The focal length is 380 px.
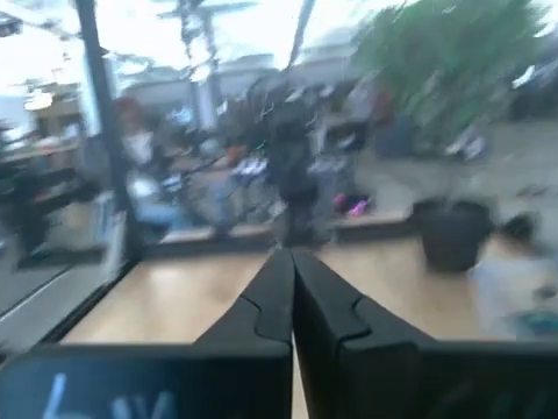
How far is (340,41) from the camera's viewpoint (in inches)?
110.29

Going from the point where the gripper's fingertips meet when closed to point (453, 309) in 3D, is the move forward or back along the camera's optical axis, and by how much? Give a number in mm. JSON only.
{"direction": "forward", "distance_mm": 388}

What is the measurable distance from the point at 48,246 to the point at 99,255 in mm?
132

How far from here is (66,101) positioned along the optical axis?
320.8cm

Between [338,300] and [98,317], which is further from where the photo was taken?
[98,317]

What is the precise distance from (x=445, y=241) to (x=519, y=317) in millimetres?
137

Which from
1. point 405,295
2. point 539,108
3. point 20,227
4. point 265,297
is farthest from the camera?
point 539,108

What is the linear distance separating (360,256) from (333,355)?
650mm

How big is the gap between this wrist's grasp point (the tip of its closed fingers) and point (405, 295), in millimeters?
481

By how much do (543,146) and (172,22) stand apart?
327.2 centimetres

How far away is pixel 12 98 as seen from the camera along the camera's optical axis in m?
3.00

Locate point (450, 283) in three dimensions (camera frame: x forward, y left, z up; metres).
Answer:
(0.565, -0.248, -0.107)

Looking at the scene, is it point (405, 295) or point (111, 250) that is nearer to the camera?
point (405, 295)

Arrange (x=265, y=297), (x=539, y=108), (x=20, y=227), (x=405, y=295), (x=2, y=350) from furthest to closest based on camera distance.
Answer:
(x=539, y=108) → (x=20, y=227) → (x=405, y=295) → (x=2, y=350) → (x=265, y=297)

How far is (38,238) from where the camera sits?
33.32 inches

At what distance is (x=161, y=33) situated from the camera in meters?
2.72

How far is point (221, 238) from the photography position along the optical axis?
801mm

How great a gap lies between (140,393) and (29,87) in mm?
3854

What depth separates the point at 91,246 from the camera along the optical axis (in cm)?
83.8

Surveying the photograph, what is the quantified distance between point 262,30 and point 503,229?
2.52 m

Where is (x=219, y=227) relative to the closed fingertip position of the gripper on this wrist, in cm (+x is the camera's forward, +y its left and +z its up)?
(69.0, 13.2, -2.1)

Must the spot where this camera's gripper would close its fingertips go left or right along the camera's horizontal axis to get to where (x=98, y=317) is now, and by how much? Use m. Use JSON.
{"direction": "left", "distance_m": 0.279}

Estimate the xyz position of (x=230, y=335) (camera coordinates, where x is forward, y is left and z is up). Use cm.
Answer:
(6.0, 0.8, -2.0)

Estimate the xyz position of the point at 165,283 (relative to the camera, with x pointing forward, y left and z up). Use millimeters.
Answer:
(664, 204, -132)

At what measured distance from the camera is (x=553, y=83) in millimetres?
3256

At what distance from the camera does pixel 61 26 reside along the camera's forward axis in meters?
3.08
